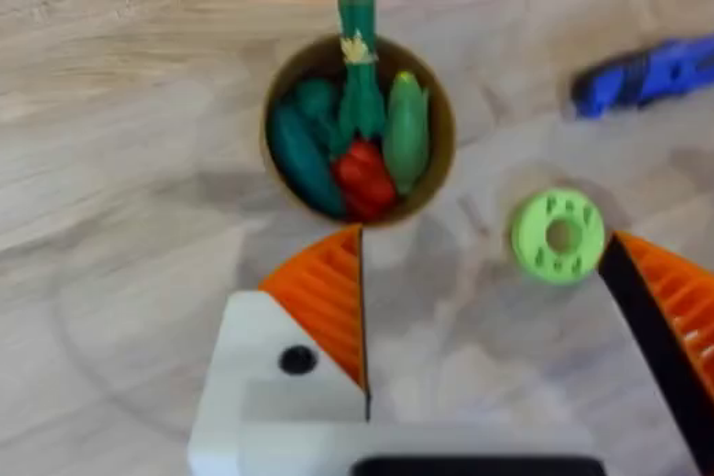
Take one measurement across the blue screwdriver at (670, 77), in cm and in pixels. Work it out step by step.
Real size ~ 5.8 cm
Edge pixels: (660, 44), (677, 96)
Size in pixels = sqrt((677 - 660)**2 + (96 - 44)**2) = 55 px
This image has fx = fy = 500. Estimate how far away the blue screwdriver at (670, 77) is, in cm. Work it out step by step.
Depth = focal length * real size / size in pixels = 500 * 5.8 / 55 = 52.7 cm
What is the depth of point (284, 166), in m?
0.375
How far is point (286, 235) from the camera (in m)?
0.439
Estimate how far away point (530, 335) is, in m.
0.476
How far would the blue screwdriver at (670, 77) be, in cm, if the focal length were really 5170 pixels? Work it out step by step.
Depth = focal length * real size / size in pixels = 5170 * 5.8 / 55 = 545.2 cm
